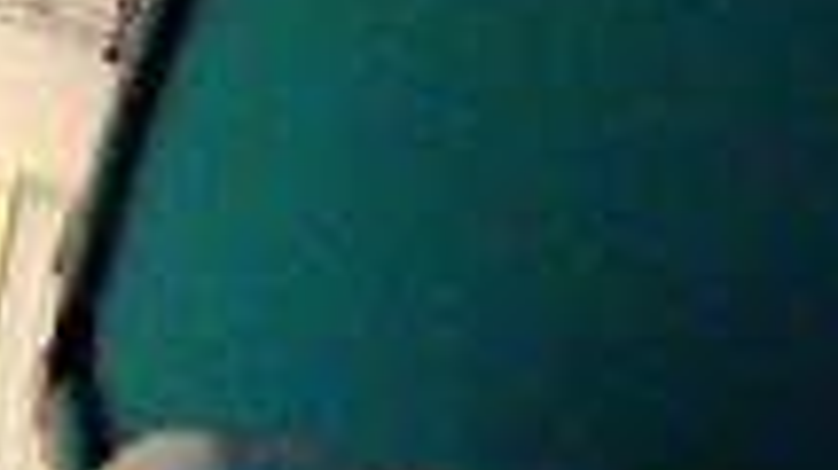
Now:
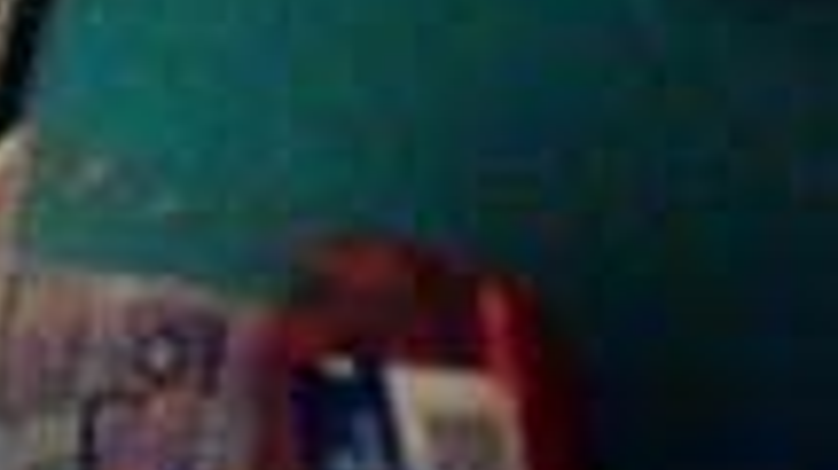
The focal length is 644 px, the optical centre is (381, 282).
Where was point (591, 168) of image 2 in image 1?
[801, 464]
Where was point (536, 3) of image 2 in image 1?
[764, 235]
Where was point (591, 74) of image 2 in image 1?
[820, 348]
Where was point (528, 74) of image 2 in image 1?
[745, 326]
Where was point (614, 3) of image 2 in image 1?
out of view
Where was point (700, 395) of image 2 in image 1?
out of view
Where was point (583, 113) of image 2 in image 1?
[803, 395]
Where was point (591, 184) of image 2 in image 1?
out of view
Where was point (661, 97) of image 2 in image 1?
out of view
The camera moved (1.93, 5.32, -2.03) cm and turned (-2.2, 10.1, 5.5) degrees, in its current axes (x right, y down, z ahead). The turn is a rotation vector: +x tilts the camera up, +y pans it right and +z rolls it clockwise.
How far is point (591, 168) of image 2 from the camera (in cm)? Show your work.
Same point in image 1: (801, 464)
Lens distortion: too large to triangulate
Depth by eye: about 14.7 cm
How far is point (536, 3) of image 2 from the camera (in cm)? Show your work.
Same point in image 1: (764, 235)
Lens distortion: too large to triangulate
Depth by eye: about 16.2 cm
